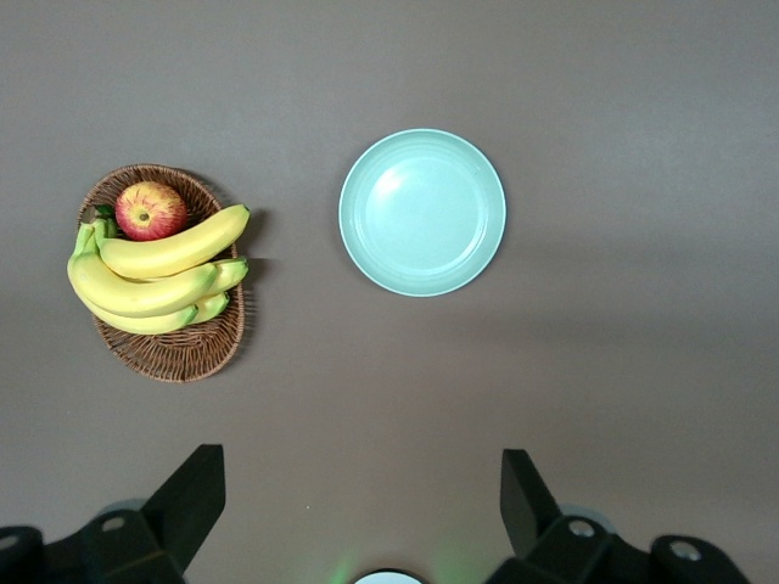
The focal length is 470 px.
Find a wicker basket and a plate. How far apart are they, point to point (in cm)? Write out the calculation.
Wicker basket: pixel (190, 353), depth ~ 63.5 cm
Plate: pixel (422, 200), depth ~ 58.0 cm
Difference in the image plane ~ 36.7 cm
Depth difference = 63.5 - 58.0 = 5.5 cm
Straight-line distance = sqrt(difference in the image plane**2 + depth difference**2) = sqrt(36.7**2 + 5.5**2) = 37.1 cm
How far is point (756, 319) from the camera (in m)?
0.591
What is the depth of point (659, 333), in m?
0.603
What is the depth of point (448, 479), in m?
0.667
